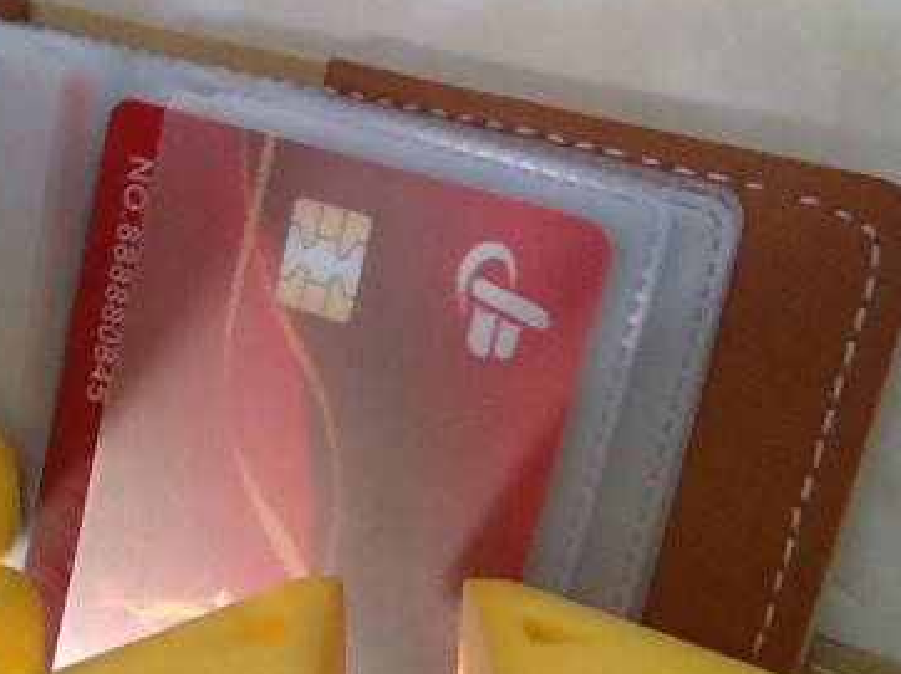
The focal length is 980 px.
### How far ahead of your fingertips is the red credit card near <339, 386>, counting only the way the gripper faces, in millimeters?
13

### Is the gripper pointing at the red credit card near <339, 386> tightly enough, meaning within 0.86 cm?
nope

